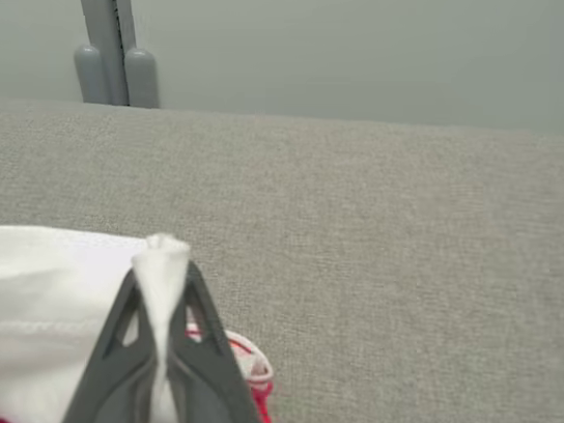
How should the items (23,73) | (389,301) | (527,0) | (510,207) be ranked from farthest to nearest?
(23,73)
(527,0)
(510,207)
(389,301)

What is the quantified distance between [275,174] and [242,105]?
0.40m

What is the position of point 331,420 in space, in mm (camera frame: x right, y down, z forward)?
(18, 81, 203)

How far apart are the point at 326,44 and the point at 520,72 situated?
0.707ft

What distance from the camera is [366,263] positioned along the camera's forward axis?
266mm

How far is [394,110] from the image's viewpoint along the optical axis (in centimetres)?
69.0

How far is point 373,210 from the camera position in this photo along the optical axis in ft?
0.97

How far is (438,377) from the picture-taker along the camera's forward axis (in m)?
0.22

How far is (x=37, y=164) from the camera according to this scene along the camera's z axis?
0.967 ft

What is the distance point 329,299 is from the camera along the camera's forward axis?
0.805ft

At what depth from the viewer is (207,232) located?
26.7 cm

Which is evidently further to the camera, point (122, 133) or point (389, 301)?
point (122, 133)

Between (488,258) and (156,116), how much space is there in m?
0.22

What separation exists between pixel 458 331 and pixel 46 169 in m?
0.24

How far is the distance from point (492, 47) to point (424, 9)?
8.9cm

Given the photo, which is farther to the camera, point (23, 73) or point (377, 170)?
point (23, 73)

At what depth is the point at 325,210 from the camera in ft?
0.95

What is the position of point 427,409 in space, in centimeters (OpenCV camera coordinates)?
(5.5, 7.7, 21.4)

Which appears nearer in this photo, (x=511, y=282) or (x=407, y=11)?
(x=511, y=282)

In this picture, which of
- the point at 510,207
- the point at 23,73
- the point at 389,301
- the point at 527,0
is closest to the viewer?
the point at 389,301

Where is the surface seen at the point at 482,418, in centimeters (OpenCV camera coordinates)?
(7.5, 8.0, 21.5)

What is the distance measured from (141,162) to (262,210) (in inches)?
3.28

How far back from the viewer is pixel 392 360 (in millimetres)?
227
